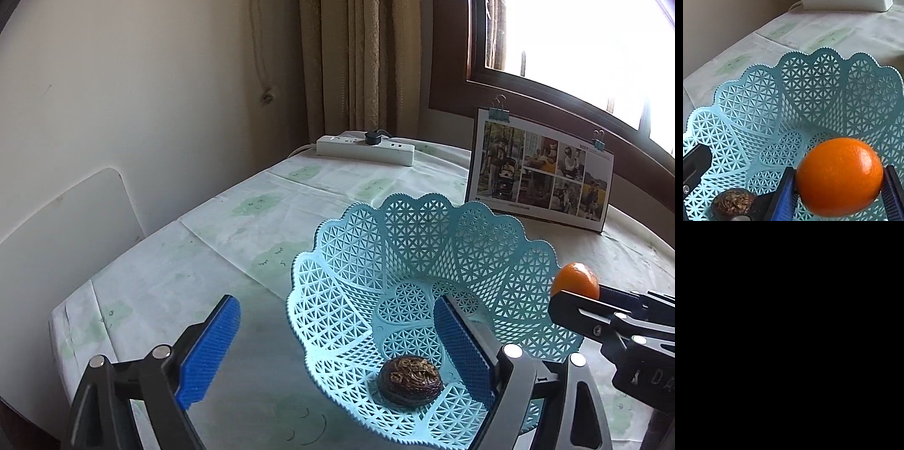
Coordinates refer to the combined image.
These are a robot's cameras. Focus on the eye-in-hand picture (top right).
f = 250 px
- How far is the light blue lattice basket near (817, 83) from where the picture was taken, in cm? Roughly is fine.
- Approximately 26 centimetres
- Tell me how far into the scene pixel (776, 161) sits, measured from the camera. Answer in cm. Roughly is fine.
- Approximately 24 centimetres
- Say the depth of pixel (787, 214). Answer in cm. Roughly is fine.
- Approximately 10 centimetres
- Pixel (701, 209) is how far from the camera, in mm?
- Approximately 193 millimetres
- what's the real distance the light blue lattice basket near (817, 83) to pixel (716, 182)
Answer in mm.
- Approximately 140 millimetres
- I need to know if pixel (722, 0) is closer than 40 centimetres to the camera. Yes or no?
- No
